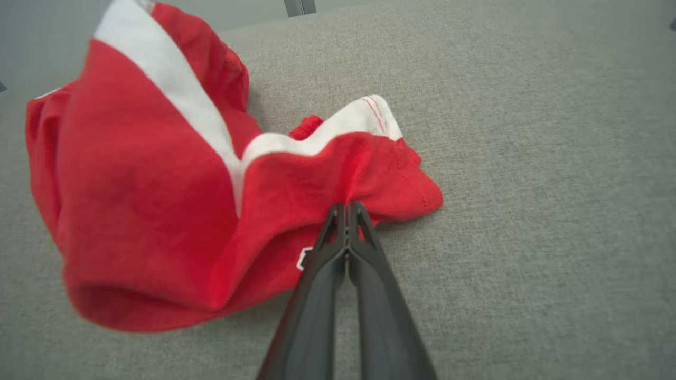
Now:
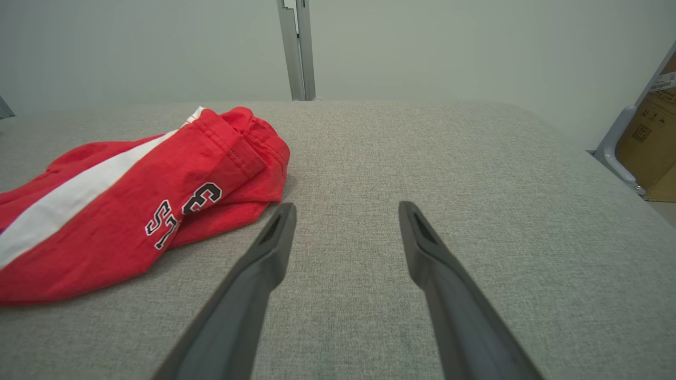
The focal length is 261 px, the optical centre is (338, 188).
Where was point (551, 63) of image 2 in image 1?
out of view
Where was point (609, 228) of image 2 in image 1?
out of view
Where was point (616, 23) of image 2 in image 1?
out of view
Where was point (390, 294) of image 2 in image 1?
[442, 227]
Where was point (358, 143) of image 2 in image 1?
[377, 47]
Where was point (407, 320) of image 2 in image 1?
[469, 256]
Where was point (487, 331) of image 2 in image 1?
on the gripper
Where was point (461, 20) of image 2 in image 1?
out of view
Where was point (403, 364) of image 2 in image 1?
[471, 312]
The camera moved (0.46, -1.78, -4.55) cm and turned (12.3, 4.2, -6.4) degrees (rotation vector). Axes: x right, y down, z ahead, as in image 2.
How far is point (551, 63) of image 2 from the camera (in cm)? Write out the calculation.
Match in image 1: out of view, so can't triangulate
Estimated depth ≈ 64.5 cm
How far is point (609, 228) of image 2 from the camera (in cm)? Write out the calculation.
Match in image 1: out of view, so can't triangulate
Estimated depth ≈ 20.9 cm
